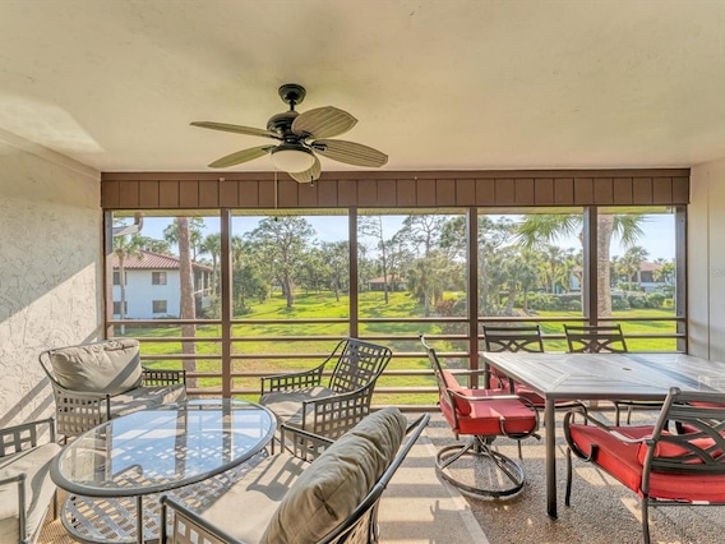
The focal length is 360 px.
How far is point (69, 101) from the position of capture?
7.13 ft

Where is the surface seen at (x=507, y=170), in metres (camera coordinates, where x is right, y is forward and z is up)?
(1.57, 3.94, 1.11)

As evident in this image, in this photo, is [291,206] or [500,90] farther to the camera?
[291,206]

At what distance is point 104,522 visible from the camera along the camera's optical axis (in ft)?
5.38

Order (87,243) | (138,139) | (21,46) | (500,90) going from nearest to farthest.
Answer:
1. (21,46)
2. (500,90)
3. (138,139)
4. (87,243)

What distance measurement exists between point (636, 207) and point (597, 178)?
59 centimetres

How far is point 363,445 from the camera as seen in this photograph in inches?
47.5

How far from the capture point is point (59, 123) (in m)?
2.48

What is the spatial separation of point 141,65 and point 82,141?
1.53 metres

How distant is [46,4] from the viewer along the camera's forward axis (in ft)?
4.51

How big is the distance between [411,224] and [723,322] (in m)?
3.26

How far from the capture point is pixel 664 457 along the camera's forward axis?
1832mm

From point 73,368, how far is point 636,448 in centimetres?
386

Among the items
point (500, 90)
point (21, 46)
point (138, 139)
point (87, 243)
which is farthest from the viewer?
point (87, 243)

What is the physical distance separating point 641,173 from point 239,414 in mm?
4652

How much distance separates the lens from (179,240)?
154 inches

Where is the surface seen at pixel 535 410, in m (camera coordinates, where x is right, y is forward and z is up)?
(1.24, 2.61, -0.99)

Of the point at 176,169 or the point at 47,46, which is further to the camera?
the point at 176,169

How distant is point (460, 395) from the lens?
2395mm

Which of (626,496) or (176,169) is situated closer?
(626,496)

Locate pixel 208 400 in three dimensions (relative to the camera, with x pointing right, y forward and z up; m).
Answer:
(-1.17, 2.64, -0.97)

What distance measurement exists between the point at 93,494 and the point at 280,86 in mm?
2220

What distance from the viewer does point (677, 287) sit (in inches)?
163
